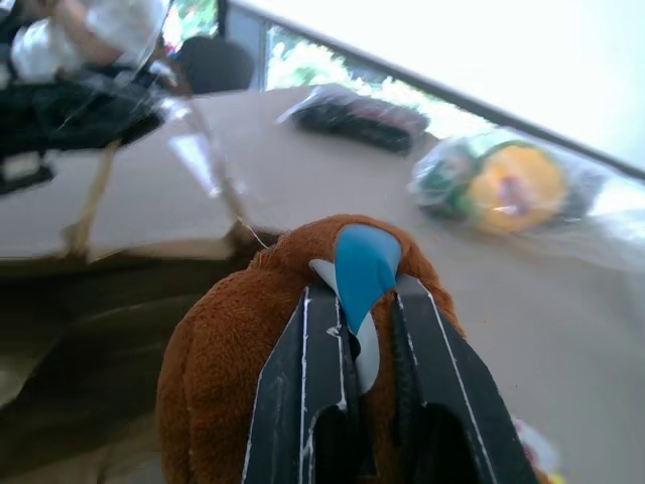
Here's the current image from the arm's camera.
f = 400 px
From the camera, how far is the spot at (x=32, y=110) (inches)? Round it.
6
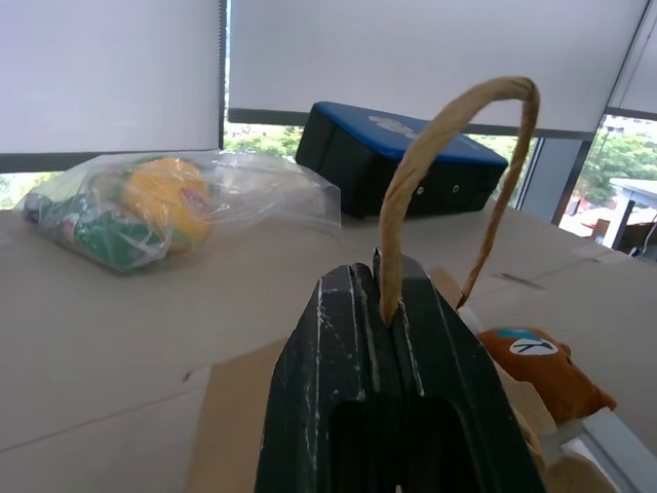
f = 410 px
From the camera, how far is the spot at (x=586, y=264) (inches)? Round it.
24
